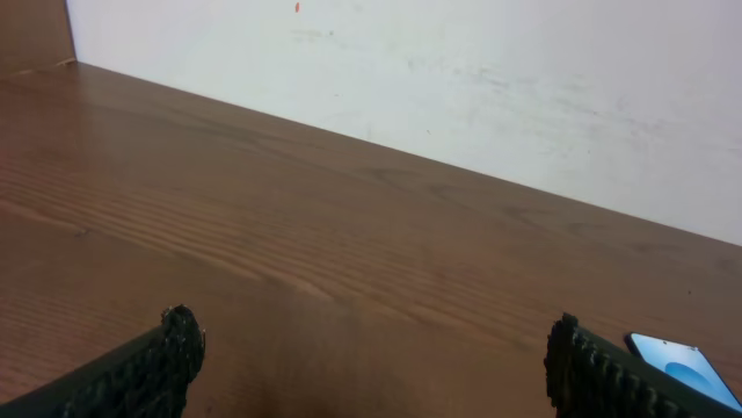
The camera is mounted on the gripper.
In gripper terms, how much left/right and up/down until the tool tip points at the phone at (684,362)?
29 centimeters to the right; 21 centimeters down.
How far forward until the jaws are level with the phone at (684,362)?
18 centimeters.
